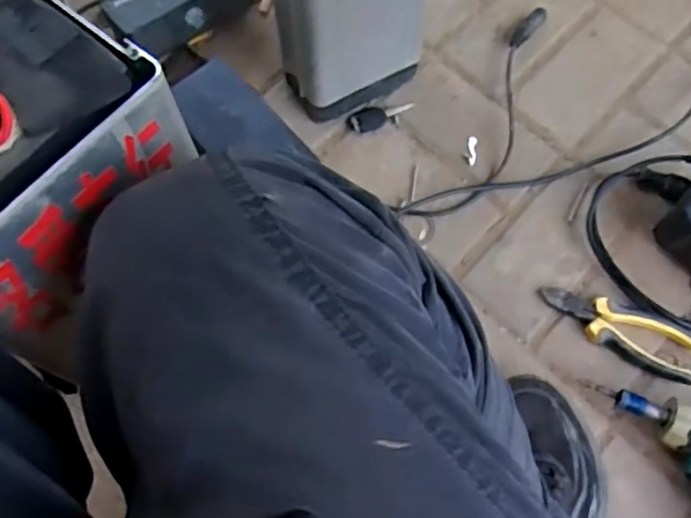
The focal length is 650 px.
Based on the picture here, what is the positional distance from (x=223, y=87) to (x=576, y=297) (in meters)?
0.419

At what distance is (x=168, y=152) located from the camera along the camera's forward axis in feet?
1.001

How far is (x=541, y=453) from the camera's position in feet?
1.761

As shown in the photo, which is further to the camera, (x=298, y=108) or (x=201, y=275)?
(x=298, y=108)

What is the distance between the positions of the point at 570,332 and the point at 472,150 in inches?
8.60

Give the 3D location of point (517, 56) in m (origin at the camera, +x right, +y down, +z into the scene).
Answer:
(0.198, -0.233, 0.745)

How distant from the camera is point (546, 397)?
568mm

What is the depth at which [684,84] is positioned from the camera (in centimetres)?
73.2

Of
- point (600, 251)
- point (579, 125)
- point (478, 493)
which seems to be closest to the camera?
point (478, 493)

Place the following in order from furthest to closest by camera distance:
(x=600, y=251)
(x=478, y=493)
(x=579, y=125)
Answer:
(x=579, y=125) → (x=600, y=251) → (x=478, y=493)

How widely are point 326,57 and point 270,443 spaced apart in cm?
47.5

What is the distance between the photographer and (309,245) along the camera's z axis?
240mm

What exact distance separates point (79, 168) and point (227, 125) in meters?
0.402

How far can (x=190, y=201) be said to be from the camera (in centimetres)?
24.2

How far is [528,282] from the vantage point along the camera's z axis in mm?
652

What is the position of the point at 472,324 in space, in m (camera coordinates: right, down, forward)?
(0.060, 0.031, 0.308)

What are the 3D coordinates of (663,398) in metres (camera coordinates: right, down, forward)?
(0.304, 0.133, 0.616)

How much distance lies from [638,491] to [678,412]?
0.082 metres

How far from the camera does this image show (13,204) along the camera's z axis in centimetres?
25.1

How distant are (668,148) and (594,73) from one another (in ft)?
0.399

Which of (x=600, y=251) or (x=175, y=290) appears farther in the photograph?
(x=600, y=251)

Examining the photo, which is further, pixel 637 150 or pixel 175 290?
pixel 637 150

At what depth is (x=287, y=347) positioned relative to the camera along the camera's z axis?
0.223 m
